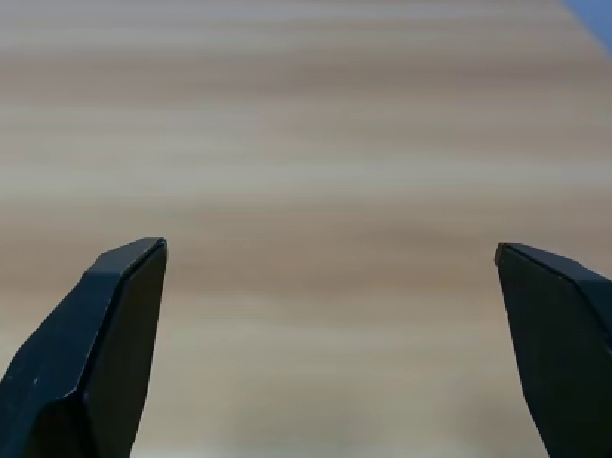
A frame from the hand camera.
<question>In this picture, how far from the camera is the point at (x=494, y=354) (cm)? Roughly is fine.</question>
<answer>22cm</answer>
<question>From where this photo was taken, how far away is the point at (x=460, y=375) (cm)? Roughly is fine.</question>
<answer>21cm</answer>
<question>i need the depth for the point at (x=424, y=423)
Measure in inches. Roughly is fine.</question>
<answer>8in</answer>
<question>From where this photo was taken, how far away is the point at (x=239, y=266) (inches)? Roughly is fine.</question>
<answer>10in</answer>
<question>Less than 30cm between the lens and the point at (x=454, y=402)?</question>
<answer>yes</answer>
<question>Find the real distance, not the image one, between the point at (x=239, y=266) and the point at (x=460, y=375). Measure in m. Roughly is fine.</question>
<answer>0.10m</answer>
